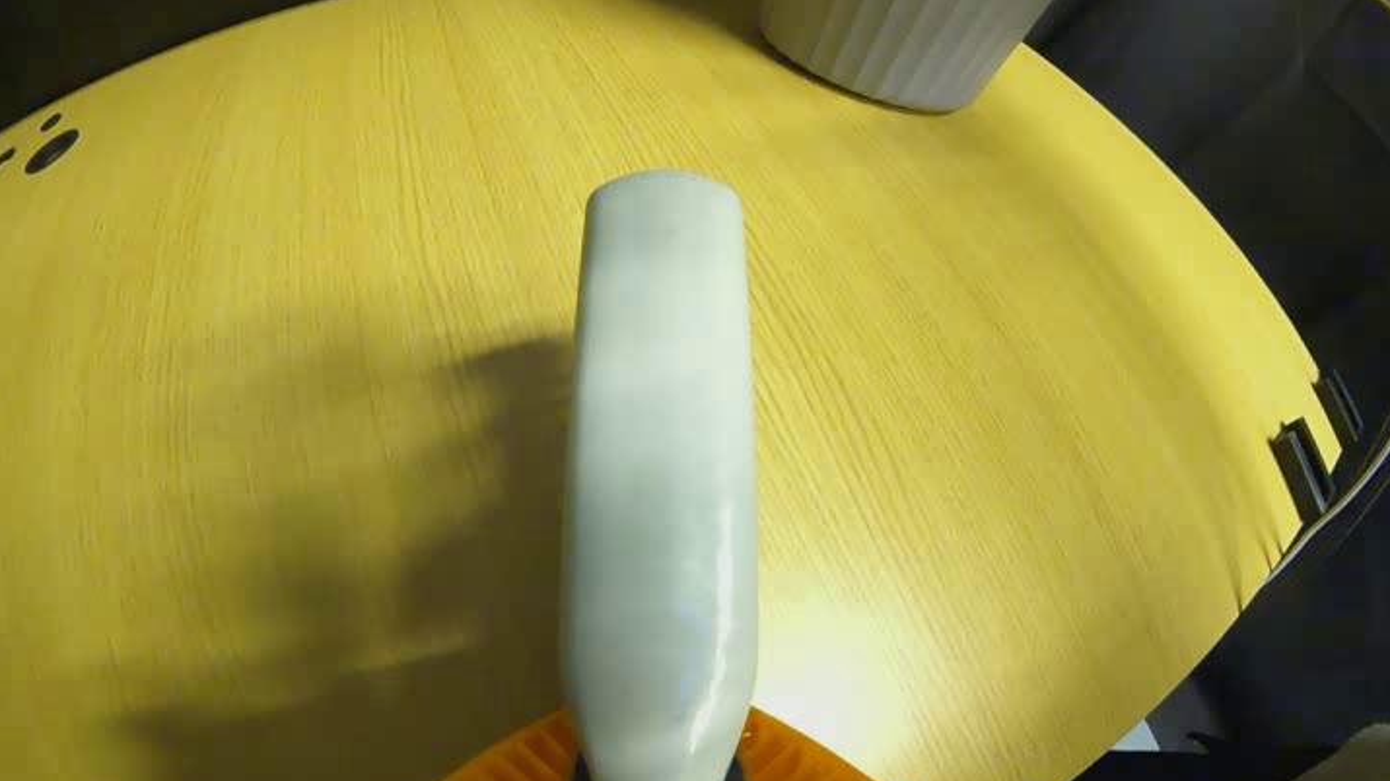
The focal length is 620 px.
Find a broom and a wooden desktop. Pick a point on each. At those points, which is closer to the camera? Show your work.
Broom: pixel (661, 494), depth ≈ 10.5 cm
Wooden desktop: pixel (222, 356), depth ≈ 21.7 cm
Comparison: 10.5 < 21.7
Closer to the camera: broom
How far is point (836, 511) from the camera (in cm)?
22.7
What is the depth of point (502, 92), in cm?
30.1
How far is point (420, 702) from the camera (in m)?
0.179
